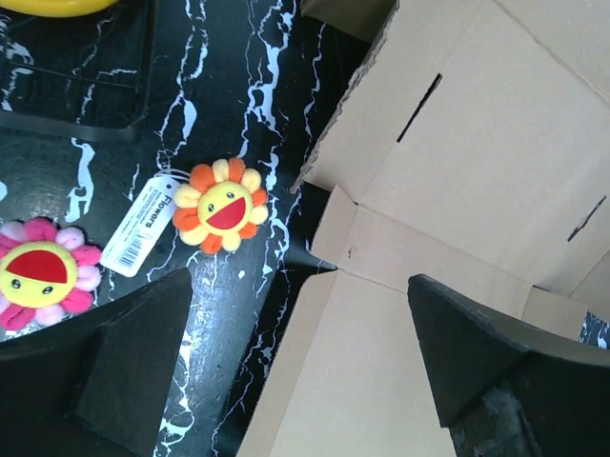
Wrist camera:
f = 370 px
Tell me the width of the orange flower toy at (x=221, y=209) in the real world. [centimeters] Format: JSON
=> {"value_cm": 6.6}
Can you see whether the orange flower toy at (x=221, y=209) or the neatly formed cardboard box at (x=460, y=154) is farther from the camera? Format: JSON
=> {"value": "neatly formed cardboard box"}
Tell me the distance between the orange flower toy at (x=221, y=209) and the neatly formed cardboard box at (x=460, y=154). [centimeters] Format: JSON
=> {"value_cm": 21.6}
